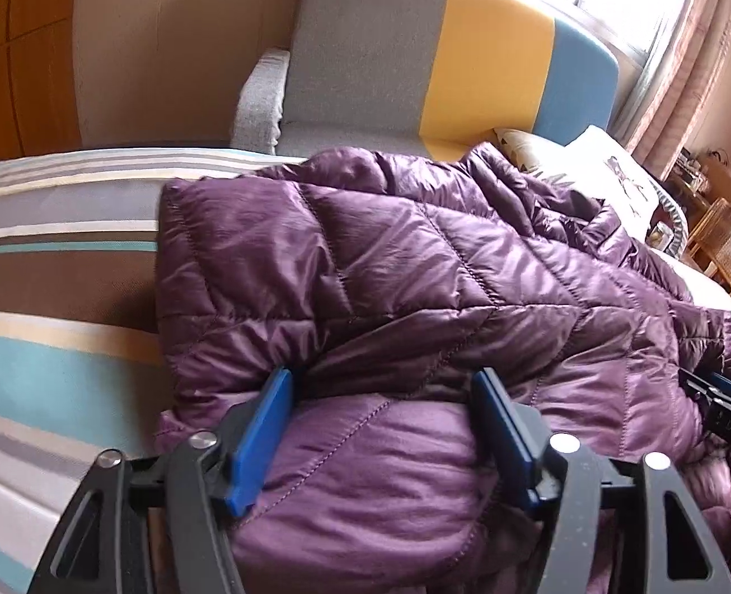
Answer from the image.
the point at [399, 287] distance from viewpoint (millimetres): 122
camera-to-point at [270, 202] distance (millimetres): 137
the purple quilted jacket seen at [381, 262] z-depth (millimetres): 127
